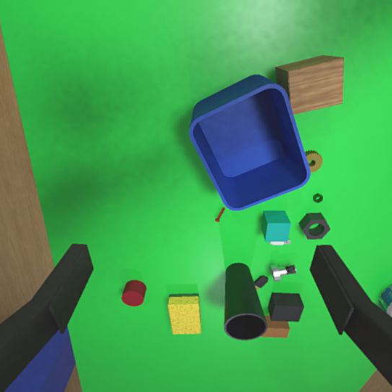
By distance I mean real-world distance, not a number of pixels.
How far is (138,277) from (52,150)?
0.270 metres

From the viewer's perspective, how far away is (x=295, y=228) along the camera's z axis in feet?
1.447

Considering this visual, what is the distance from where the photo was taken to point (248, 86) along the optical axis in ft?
0.919

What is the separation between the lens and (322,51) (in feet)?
1.023

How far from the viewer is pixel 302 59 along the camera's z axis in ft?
1.041

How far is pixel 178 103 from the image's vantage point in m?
0.347

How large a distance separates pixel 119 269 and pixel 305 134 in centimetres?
39.2

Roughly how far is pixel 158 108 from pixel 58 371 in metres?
2.027

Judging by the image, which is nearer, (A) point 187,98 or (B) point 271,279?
(A) point 187,98

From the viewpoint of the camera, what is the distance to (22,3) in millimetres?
300

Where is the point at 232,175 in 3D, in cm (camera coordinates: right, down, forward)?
(5.4, -3.1, 39.3)

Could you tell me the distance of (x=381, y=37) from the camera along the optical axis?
303mm

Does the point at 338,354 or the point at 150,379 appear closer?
the point at 338,354

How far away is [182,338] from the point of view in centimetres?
60.1

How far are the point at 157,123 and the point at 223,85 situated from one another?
0.099 metres

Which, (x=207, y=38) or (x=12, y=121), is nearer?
(x=207, y=38)

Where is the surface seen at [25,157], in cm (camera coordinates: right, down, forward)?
(-82.2, -18.5, 130.6)
